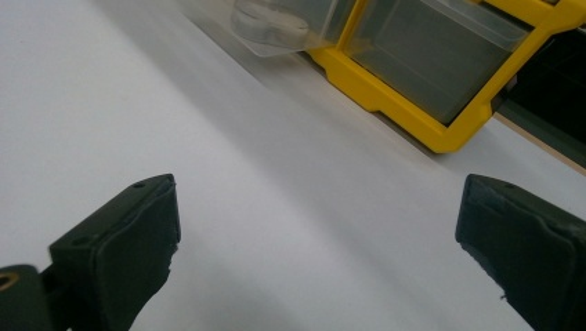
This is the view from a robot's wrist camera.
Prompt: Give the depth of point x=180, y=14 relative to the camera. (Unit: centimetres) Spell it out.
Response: twenty-eight centimetres

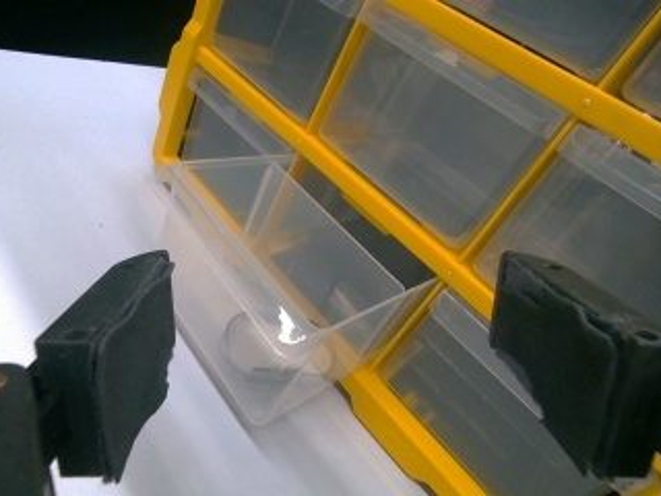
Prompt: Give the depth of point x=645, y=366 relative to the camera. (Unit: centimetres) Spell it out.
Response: seven centimetres

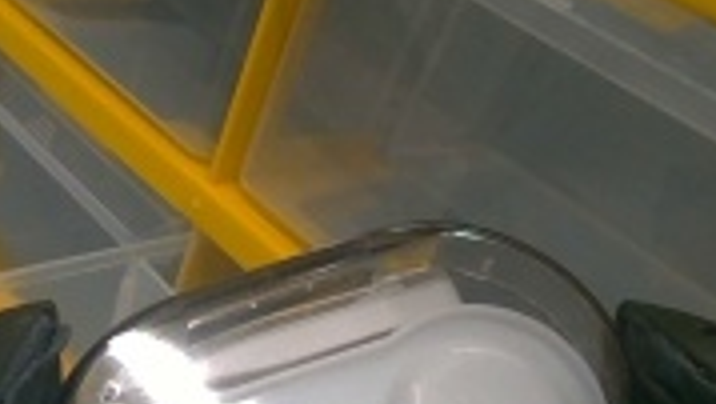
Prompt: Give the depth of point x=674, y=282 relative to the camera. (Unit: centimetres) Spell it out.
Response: fifteen centimetres

